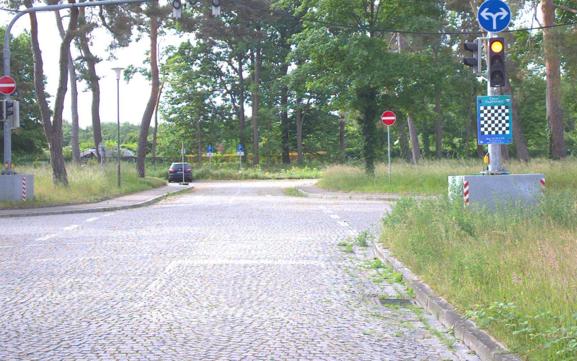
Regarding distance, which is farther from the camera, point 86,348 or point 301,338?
point 301,338

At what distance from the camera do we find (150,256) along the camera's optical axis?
1744 centimetres

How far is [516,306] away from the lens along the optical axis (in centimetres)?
956

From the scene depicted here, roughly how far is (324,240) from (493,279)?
9393mm

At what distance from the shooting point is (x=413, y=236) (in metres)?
17.3

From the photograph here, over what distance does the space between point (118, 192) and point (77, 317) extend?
33780 millimetres

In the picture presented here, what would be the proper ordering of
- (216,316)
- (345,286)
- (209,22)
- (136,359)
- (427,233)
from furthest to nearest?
(209,22)
(427,233)
(345,286)
(216,316)
(136,359)

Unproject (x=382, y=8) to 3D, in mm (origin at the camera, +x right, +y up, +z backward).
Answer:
(4236, 7694, -50420)

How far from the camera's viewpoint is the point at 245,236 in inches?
845

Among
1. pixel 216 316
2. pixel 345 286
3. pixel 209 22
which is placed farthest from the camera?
pixel 209 22

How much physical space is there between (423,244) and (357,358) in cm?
746

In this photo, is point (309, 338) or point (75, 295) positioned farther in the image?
point (75, 295)

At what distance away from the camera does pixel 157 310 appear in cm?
1113

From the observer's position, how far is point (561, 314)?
8648mm

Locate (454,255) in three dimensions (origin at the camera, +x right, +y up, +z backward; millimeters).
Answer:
(2123, -954, -14302)

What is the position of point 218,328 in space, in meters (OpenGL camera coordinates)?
(-0.63, -1.32, -10.02)

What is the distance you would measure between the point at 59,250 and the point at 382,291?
793 centimetres

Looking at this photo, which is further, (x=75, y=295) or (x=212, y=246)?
(x=212, y=246)

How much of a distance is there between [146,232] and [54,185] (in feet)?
70.1

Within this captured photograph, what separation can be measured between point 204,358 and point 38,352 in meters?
1.33

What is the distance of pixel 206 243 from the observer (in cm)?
2014

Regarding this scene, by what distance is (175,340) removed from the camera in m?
9.27

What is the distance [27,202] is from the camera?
35849 mm
